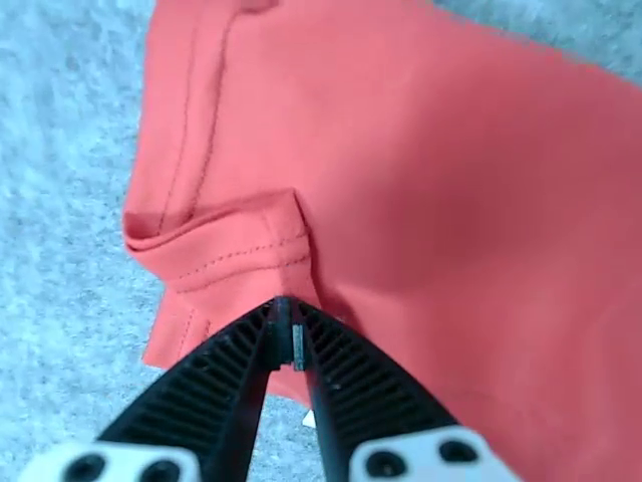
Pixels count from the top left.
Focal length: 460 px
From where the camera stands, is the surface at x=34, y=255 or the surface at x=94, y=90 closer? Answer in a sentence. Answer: Measured from the camera, the closer of the surface at x=34, y=255 and the surface at x=94, y=90 is the surface at x=94, y=90.
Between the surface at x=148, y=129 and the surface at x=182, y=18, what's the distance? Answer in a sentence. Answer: Between the surface at x=148, y=129 and the surface at x=182, y=18, the distance is 2.8 cm.
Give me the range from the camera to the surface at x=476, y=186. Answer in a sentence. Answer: The estimated depth of the surface at x=476, y=186 from the camera is 12.0 cm.
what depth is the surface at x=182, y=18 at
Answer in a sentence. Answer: Relative to the camera, the surface at x=182, y=18 sits at a depth of 10.5 cm.
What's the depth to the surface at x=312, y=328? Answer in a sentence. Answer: From the lens, the surface at x=312, y=328 is about 11.6 cm away.
